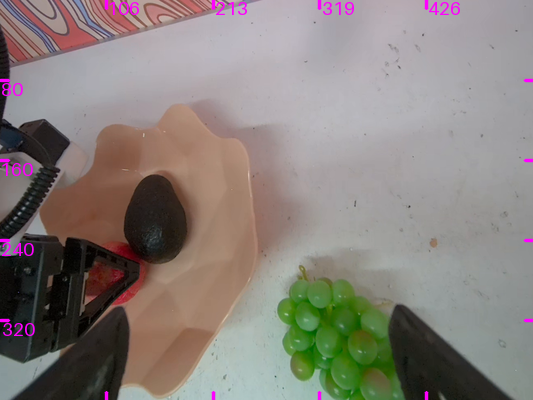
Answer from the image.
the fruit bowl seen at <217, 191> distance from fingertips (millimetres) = 215
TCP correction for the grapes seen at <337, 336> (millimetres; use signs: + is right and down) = [+59, +103]
